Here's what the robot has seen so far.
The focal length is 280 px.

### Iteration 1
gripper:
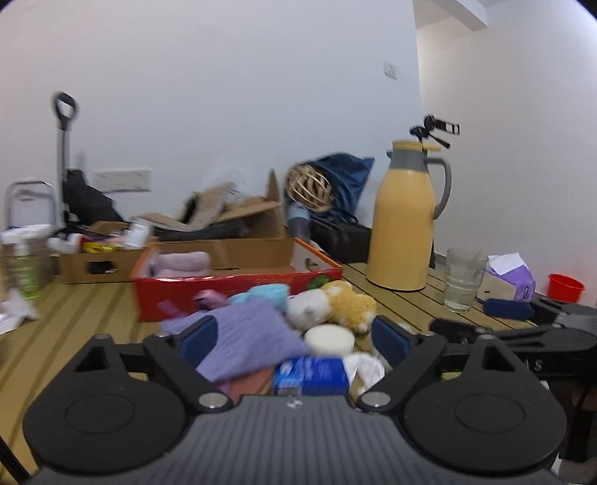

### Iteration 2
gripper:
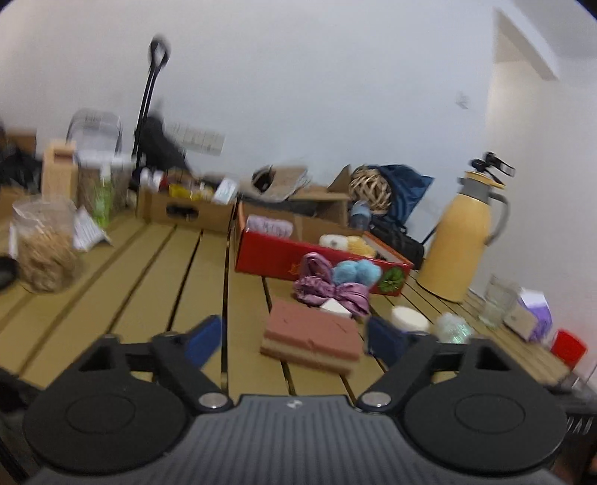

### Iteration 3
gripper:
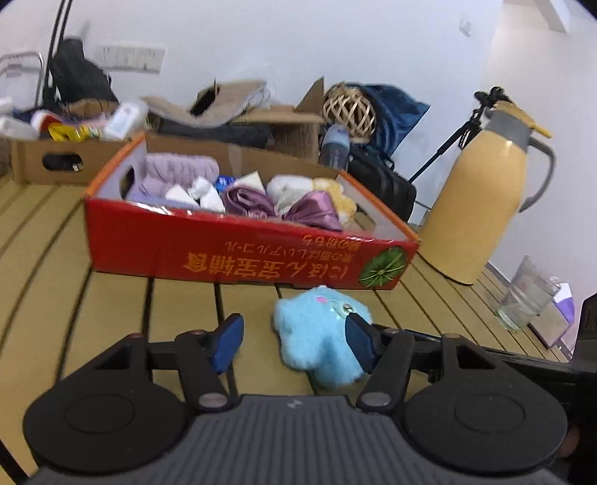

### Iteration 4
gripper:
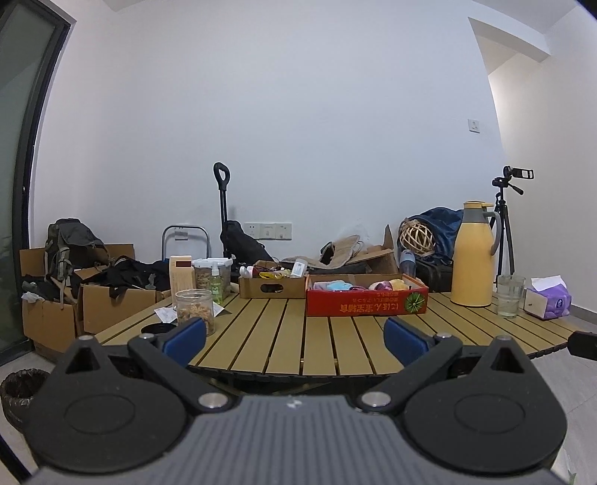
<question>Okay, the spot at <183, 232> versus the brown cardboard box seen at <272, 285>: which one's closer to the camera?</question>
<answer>the brown cardboard box seen at <272, 285></answer>
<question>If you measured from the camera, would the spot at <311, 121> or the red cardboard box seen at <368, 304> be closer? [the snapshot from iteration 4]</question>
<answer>the red cardboard box seen at <368, 304></answer>
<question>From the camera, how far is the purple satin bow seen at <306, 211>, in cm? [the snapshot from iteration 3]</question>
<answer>~27.5 centimeters</answer>
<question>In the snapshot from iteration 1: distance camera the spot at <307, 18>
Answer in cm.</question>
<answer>~101.4 centimeters</answer>
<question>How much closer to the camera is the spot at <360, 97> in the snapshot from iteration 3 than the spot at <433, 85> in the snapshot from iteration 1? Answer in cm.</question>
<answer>138.9 centimeters</answer>
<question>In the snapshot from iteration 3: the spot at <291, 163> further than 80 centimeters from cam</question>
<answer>no</answer>
